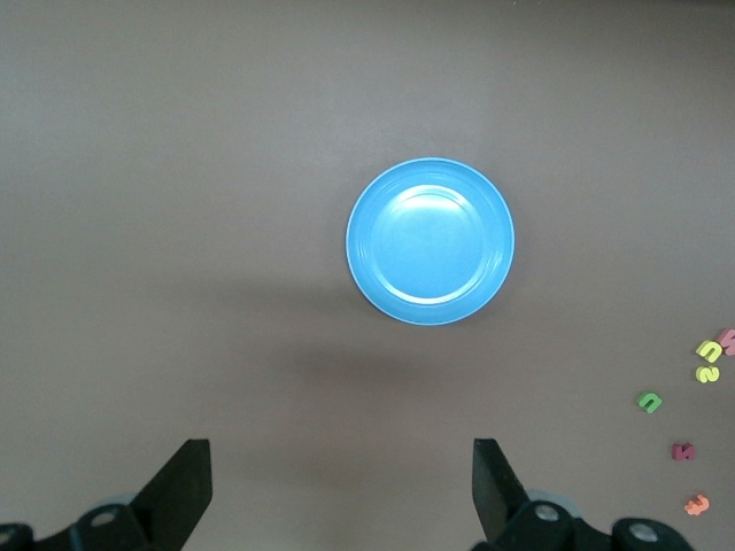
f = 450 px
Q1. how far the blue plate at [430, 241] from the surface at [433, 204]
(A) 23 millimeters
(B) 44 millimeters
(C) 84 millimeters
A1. B

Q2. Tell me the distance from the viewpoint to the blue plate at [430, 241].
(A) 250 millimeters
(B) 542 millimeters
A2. B

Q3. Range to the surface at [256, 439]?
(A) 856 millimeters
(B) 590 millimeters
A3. B

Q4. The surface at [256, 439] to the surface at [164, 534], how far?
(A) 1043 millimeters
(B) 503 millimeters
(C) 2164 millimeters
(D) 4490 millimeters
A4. B

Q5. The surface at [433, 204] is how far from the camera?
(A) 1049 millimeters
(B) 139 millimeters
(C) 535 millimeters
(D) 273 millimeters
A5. C

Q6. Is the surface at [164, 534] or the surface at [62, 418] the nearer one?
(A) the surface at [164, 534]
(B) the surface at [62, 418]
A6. A

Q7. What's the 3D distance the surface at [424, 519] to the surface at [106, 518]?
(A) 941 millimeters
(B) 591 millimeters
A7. B

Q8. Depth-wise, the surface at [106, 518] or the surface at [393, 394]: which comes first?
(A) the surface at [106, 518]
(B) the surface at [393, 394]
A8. A

